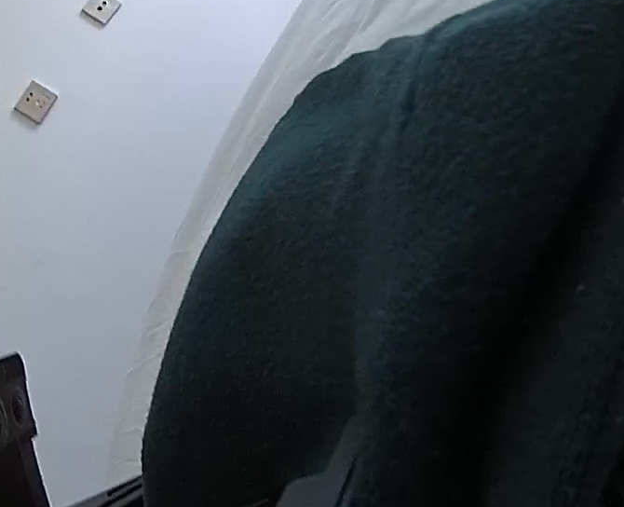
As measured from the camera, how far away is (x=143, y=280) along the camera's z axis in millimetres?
1393

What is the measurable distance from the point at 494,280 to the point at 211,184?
0.555m

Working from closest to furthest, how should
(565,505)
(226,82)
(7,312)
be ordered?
(565,505) → (7,312) → (226,82)

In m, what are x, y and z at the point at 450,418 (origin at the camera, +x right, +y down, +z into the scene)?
(0.024, 0.030, 0.098)

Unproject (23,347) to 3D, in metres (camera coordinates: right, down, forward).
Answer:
(-0.693, 0.199, 1.217)

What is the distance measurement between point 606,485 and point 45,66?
157.2cm

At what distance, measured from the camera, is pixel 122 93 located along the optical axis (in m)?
1.445

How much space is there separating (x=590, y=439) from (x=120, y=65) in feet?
5.185

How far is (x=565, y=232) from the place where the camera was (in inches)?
4.14

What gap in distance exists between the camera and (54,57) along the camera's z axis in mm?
1363

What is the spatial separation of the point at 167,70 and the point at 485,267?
157.7cm

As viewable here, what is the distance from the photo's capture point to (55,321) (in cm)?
126.7

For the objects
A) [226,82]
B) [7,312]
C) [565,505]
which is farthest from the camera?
[226,82]

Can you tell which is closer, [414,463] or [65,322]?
[414,463]

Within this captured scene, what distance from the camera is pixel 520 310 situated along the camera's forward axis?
4.06 inches

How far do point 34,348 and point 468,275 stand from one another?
4.397 ft

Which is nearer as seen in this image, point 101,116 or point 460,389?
point 460,389

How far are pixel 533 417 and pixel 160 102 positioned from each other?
1.540 meters

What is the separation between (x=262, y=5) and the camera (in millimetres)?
1741

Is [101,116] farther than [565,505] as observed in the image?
Yes

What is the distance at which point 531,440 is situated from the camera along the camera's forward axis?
0.091 meters

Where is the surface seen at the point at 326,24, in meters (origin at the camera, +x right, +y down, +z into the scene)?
(0.004, -0.253, 0.607)

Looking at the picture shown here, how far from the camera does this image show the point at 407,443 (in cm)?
9.7
